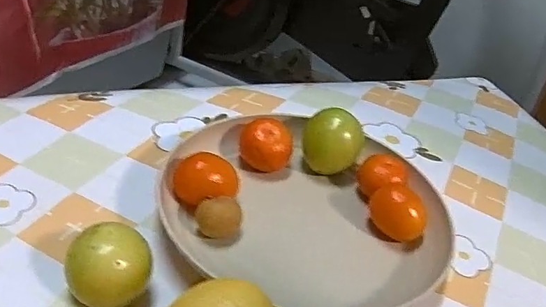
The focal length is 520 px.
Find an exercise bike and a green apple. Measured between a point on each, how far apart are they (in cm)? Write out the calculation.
Exercise bike: pixel (364, 33), depth ≈ 120.3 cm
Green apple: pixel (334, 139), depth ≈ 36.8 cm
Gap across the image ≈ 49.3 cm
Depth gap = 120.3 − 36.8 = 83.5 cm
Straight-line distance = √(gap across the image² + depth gap²) = √(49.3² + 83.5²) = 97.0 cm
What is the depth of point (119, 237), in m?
0.270
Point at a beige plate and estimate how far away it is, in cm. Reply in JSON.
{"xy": [329, 285], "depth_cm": 31.2}
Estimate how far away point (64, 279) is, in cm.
29.5
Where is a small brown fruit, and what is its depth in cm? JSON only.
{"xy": [218, 218], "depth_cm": 31.8}
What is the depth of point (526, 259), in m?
0.356
